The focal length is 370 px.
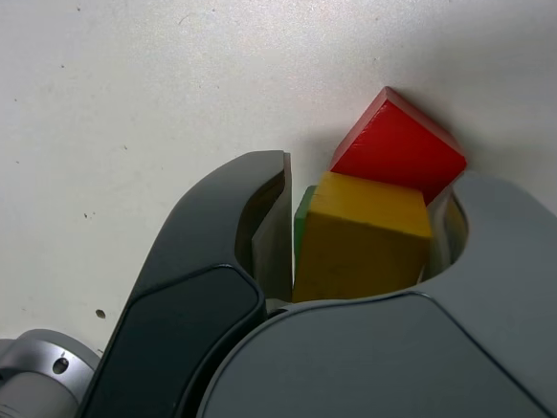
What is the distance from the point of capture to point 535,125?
16.1cm

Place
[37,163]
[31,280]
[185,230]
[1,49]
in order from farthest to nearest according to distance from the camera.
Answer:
[31,280] > [37,163] > [1,49] > [185,230]

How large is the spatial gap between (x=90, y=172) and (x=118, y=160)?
0.02 metres

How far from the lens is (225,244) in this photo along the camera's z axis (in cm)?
8.1

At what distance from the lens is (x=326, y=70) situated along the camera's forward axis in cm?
17.2

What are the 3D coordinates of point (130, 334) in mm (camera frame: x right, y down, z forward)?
(-26, 22, 66)

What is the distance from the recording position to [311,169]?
0.641ft

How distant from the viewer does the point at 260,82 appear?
0.597ft

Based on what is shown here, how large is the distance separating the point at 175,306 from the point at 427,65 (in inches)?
5.83

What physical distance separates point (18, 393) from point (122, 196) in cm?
18.7

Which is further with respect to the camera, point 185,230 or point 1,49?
point 1,49

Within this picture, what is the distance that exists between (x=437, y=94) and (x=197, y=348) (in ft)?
0.50

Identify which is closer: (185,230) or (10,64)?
(185,230)

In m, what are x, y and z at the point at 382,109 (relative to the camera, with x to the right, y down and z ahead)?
(0.039, -0.038, 0.140)

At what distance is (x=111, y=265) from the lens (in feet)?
0.86

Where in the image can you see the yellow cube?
[362, 245]

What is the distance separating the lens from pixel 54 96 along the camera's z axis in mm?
214

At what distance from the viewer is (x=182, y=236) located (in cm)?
8.5
